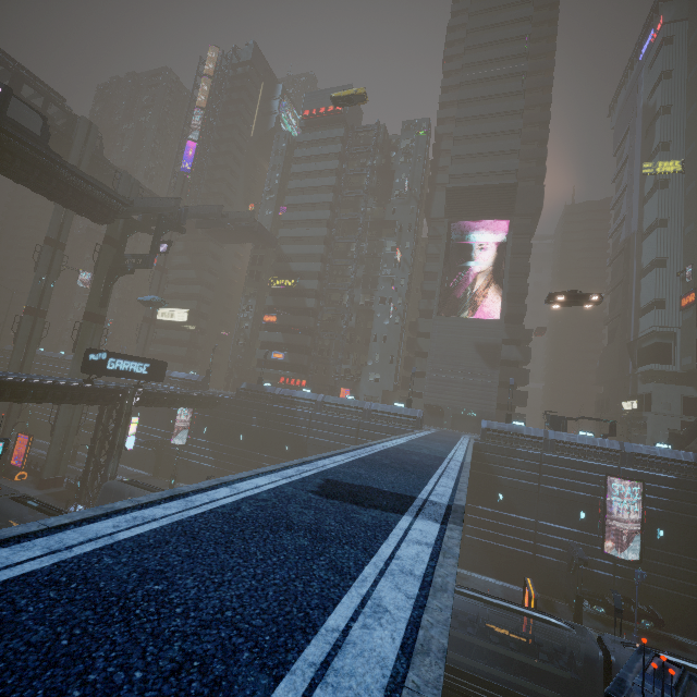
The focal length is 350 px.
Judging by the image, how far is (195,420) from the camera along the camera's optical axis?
46.7 metres

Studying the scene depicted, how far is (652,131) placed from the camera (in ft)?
177

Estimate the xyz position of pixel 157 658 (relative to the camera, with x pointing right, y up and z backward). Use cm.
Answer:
(-145, -234, -264)

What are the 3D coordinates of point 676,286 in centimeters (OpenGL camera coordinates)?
(4464, 836, -4738)

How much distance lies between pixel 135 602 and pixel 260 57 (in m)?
99.2

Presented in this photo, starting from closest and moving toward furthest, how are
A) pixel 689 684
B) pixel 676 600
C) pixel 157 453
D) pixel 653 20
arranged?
pixel 689 684 → pixel 676 600 → pixel 157 453 → pixel 653 20

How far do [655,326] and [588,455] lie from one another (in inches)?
1118

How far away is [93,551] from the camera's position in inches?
156

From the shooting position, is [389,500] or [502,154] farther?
[502,154]

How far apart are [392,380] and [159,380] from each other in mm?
30367

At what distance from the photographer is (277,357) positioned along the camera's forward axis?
55.0 m

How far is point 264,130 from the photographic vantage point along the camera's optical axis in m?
73.2

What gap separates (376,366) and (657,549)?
34.7 m

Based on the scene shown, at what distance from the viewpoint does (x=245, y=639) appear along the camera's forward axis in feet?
9.73

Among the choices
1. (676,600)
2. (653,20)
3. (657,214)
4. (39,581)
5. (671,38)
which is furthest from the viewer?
(653,20)

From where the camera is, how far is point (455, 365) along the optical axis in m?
47.1

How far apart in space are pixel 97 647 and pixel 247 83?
3645 inches

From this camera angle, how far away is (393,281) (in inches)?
2131

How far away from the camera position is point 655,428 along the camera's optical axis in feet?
149

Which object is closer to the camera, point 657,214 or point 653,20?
point 657,214

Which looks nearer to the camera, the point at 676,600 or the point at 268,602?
the point at 268,602

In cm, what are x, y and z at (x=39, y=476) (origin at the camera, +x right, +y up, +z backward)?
(-3483, -1444, -3931)

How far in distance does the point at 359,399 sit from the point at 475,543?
24.6 m
